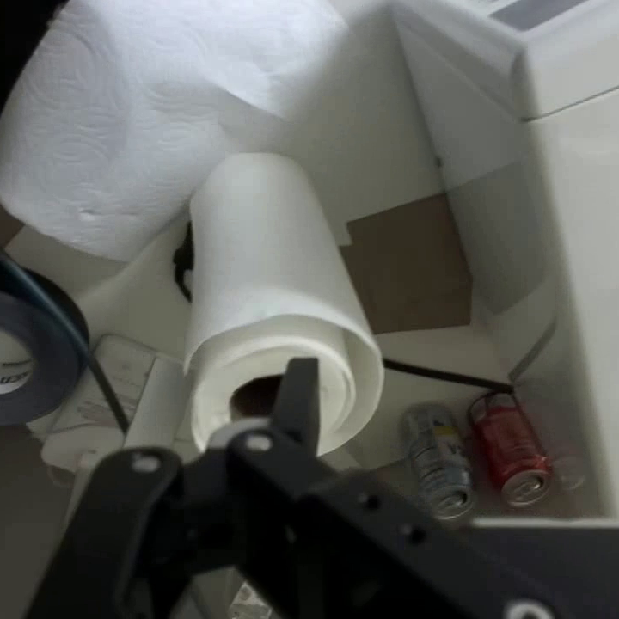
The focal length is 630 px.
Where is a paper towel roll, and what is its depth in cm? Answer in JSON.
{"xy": [277, 312], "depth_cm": 29.5}
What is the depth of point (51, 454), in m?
0.650
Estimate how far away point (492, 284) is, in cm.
50.4
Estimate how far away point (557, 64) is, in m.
0.213
